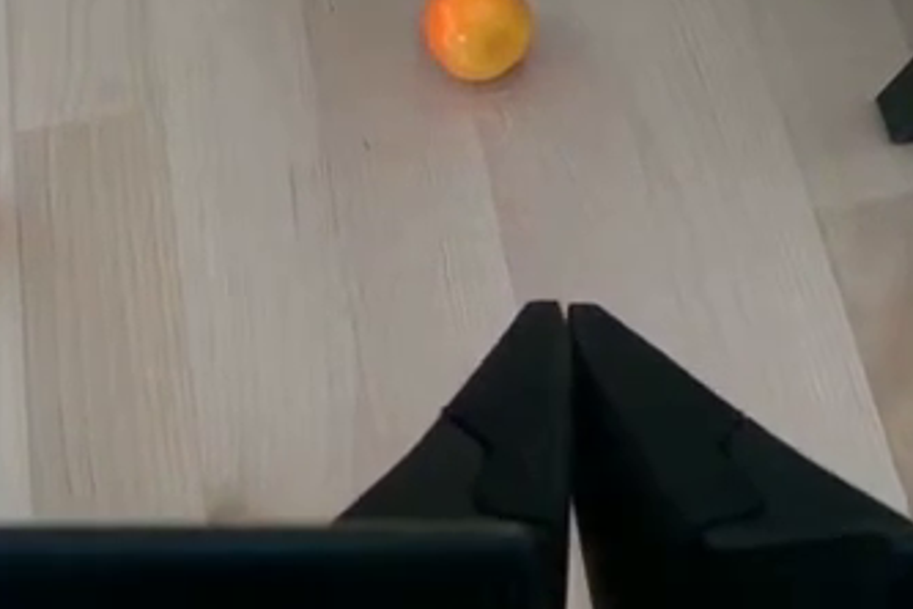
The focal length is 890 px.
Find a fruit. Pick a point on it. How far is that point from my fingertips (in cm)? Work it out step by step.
Where the fingertips would meet: at (572, 345), depth: about 10.9 cm
Fruit: at (475, 6), depth: about 25.6 cm
Ahead = object depth - fingertip depth = 25.6 - 10.9 = 14.7 cm
Right of the fingertips: about -1.3 cm
Down from the fingertips: about -7.2 cm
Straight-line distance = sqrt(ahead^2 + right^2 + down^2) = sqrt(14.7^2 + (-1.3)^2 + (-7.2)^2) = 16.4 cm
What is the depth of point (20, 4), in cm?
28.7
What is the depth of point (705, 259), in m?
0.26
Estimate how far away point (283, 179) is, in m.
0.27
